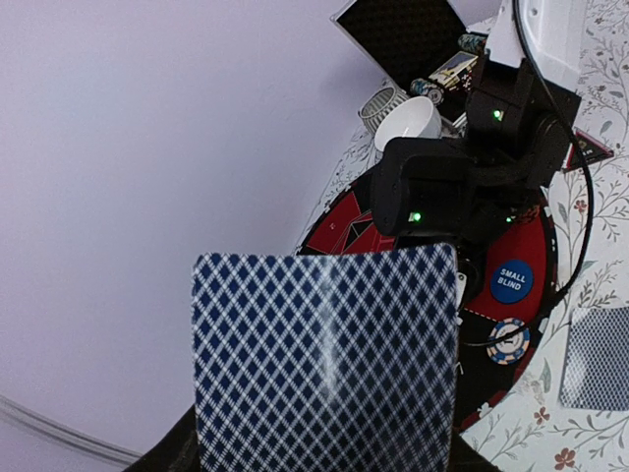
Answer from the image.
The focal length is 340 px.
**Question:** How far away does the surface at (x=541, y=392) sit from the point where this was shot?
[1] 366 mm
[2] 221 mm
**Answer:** [2]

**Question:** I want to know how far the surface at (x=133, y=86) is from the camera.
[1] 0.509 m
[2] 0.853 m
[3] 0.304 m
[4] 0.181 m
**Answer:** [1]

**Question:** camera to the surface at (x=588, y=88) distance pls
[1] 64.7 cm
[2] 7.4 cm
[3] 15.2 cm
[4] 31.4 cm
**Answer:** [4]

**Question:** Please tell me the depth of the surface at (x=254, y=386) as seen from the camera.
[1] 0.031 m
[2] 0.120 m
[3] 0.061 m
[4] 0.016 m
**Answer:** [3]

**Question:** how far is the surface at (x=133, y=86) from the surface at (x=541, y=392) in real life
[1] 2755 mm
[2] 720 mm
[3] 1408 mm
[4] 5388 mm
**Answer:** [2]

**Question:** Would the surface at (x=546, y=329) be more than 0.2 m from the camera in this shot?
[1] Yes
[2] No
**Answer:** [1]

